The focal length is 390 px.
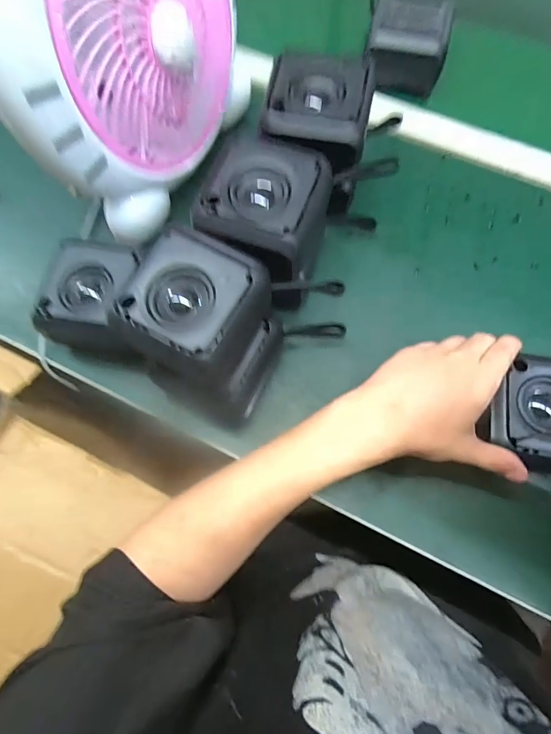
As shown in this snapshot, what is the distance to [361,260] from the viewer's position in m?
0.391

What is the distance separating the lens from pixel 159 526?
279mm

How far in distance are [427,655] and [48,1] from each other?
1.702 ft

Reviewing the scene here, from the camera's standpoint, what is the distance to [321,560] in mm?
431

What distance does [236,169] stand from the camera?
0.282 m

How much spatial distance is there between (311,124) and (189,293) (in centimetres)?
17.2

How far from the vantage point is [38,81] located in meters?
0.247

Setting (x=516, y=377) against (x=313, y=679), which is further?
(x=516, y=377)

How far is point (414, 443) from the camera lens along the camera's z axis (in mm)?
252

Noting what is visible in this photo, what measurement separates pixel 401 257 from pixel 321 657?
0.341 metres

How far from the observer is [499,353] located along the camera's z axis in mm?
284

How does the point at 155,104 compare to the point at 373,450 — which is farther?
the point at 155,104

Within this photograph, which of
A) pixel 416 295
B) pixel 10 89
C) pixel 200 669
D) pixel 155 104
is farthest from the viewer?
pixel 416 295

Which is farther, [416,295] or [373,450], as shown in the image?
[416,295]

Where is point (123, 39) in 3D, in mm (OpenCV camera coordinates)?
(-107, -231, 274)

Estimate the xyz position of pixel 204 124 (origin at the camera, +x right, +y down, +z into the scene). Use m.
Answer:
(-0.069, -0.237, 0.379)

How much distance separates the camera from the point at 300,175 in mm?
284

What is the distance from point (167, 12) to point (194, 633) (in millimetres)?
429

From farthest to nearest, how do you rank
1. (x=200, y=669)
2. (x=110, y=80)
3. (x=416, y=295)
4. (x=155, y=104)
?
(x=416, y=295)
(x=155, y=104)
(x=110, y=80)
(x=200, y=669)

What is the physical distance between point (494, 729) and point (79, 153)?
490 mm

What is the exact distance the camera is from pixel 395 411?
0.253 meters

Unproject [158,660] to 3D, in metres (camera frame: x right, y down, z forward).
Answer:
(-0.063, 0.158, 0.208)

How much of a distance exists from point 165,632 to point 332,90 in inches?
16.21
